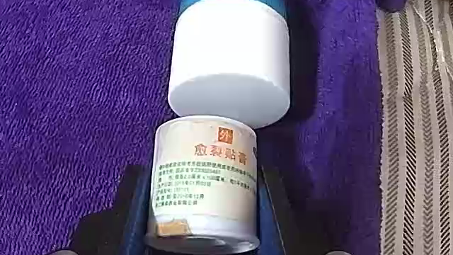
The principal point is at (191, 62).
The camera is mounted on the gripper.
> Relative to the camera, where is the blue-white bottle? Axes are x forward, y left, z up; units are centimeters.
12.2, -0.9, 1.3
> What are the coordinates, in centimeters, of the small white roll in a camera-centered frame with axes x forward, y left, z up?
10.2, 0.0, -2.7
